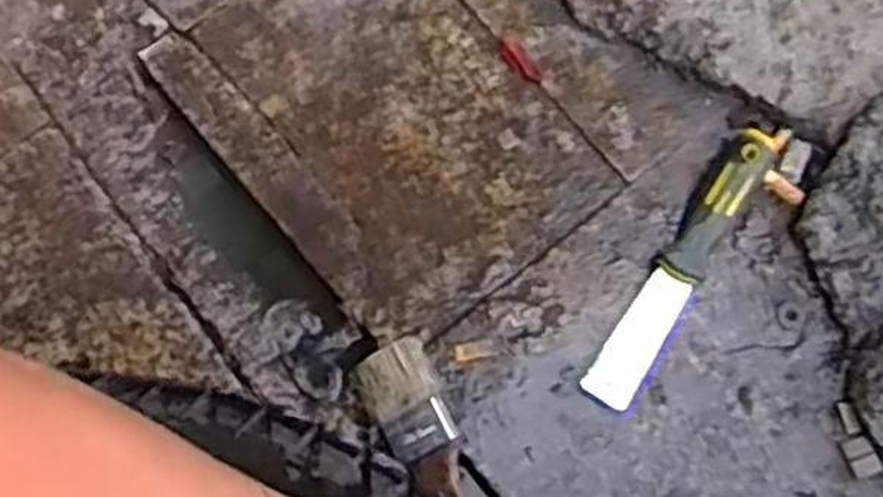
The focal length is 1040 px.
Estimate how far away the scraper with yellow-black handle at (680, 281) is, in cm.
70.6
